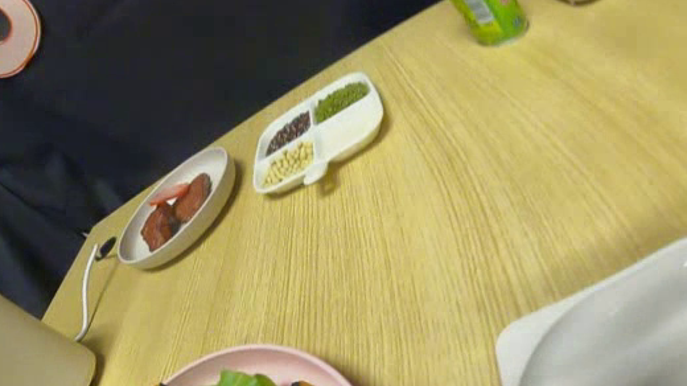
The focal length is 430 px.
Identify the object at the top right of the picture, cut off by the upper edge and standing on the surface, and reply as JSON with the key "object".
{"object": "green can"}
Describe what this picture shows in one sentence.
A tilted view of a light wood-grain surface holding a divided white dish of beans, a bowl of reddish-brown food, a pink dish with something leafy green, a green can and a few partly visible items.
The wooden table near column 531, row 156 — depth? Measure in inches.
About 10.5 in
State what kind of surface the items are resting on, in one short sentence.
They are resting on a light, yellowish wood-grain tabletop.
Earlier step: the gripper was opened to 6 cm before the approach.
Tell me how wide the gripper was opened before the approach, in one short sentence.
The gripper was opened to 6 cm.
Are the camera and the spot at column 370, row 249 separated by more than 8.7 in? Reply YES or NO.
YES
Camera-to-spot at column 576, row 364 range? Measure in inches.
About 5.7 in
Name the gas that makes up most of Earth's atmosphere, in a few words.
Nitrogen gas
